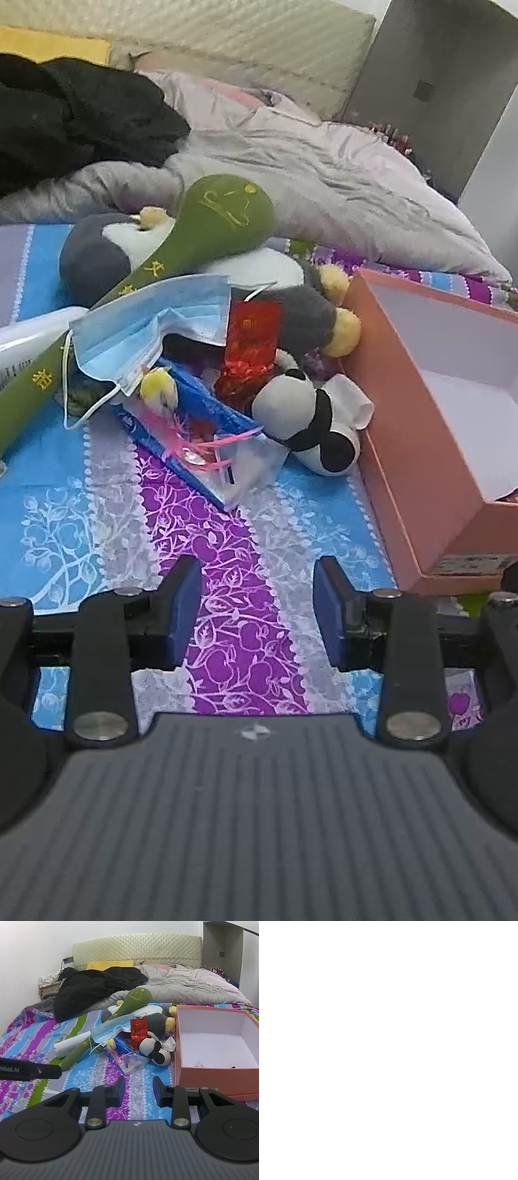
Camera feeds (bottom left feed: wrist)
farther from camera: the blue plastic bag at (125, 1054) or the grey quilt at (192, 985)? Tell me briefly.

Farther: the grey quilt

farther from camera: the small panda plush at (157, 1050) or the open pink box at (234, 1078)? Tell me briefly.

Farther: the small panda plush

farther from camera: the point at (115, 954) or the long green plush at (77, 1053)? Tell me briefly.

Farther: the point at (115, 954)

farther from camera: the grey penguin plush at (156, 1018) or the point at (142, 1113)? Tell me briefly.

Farther: the grey penguin plush at (156, 1018)

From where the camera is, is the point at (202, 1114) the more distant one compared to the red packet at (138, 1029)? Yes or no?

no

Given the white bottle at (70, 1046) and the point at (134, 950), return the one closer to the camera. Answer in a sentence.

The white bottle at (70, 1046) is in front.

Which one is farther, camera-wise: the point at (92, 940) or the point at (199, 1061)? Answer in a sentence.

My answer is the point at (92, 940).

